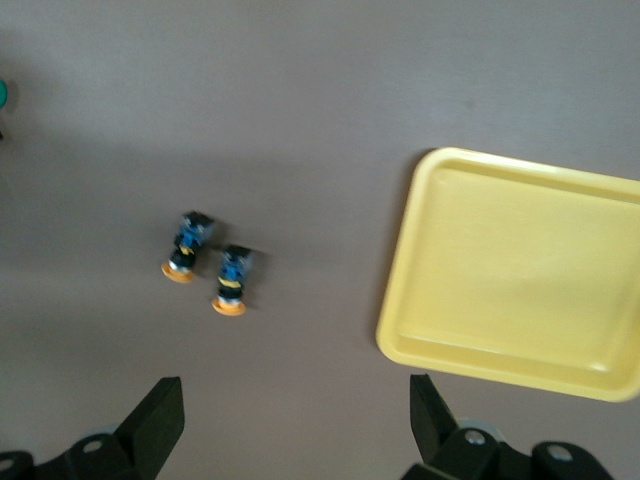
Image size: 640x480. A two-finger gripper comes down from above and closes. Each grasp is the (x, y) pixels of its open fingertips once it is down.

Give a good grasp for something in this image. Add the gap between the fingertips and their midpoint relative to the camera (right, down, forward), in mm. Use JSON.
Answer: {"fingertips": [[215, 274], [255, 281]], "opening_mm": 50, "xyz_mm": [-107, 45, 479]}

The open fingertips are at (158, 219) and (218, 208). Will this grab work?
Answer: No

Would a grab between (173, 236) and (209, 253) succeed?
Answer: Yes

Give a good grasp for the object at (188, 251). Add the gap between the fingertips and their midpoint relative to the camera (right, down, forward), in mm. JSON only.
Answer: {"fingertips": [[169, 241], [213, 252]], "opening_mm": 55, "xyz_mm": [-160, 6, 472]}

